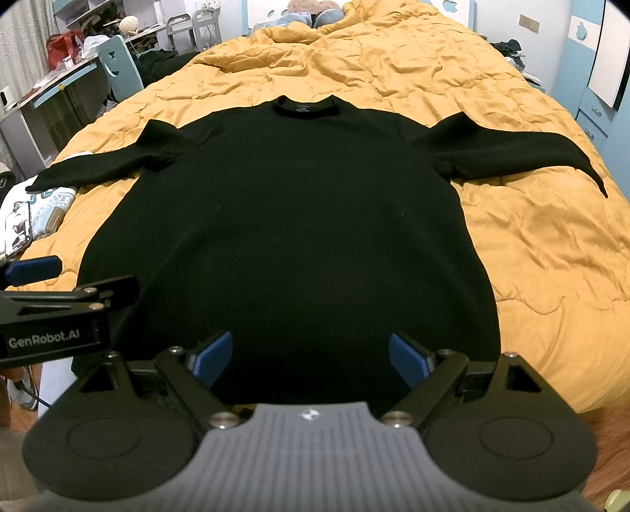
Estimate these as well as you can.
How far does the spot at (338, 370) lie from the point of view of this shot in cm? Roughly is fine. Just the number. -> 25
How far does the spot at (504, 359) lie from the point of view of this shot in cm? Roughly is fine. Just the number. -> 8
How far does the spot at (501, 221) lie from the point of view of this shot in cm? Roughly is fine. Just the number. -> 34
How far does the spot at (501, 386) lie from the point of view of this shot in cm? Roughly is fine. Just the number. -> 6
How far does the spot at (427, 409) lie from the point of view of this shot in cm? Roughly is fine. Just the number. -> 6
How far does the spot at (467, 158) lie from the point of view of this shot in cm? Roughly is fine. Just the number. -> 44
Camera distance of the spot at (362, 305) in cm? Roughly is fine. Just the number. -> 29
